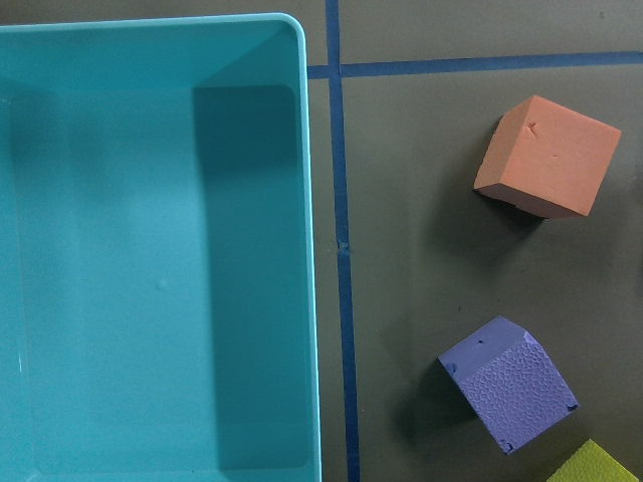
The distance from the camera to the spot at [509, 377] comes out to 0.309 m.
The distance from the camera to the spot at [85, 115] comes out to 0.355 m.
The distance from the camera to the spot at [566, 354] comes out to 0.367 m.
The distance from the camera to the spot at [288, 96] comes out to 0.355 m.
The distance from the camera to the spot at [436, 204] comes out to 0.361 m.
The distance from the camera to the spot at [100, 336] comes out to 0.364 m.
In camera coordinates, the spot at [409, 170] has a depth of 0.360 m.
The Euclidean distance from the spot at [100, 336] to the spot at [409, 170] measures 0.272 m.
